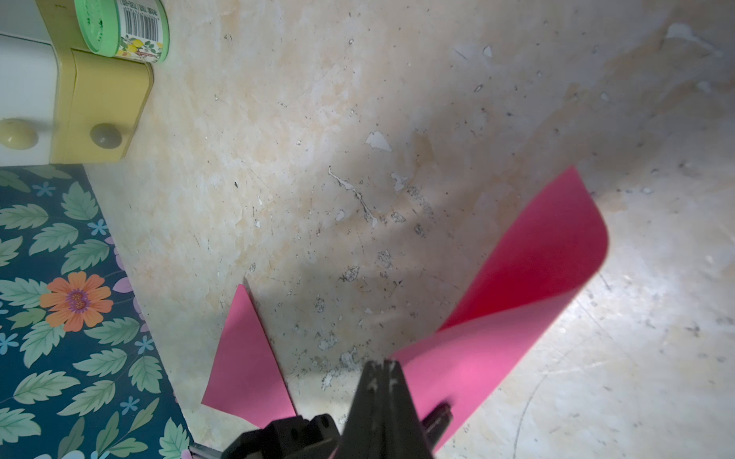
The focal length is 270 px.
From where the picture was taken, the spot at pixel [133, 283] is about 0.55 meters away.
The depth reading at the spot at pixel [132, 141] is 0.40 meters.
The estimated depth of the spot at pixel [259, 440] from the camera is 0.14 meters.
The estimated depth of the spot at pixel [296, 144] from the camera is 0.22 meters.
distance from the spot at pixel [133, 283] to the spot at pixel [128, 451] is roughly 0.30 meters
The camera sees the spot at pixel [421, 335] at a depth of 0.20 meters.
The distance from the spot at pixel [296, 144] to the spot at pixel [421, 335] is 0.17 meters.
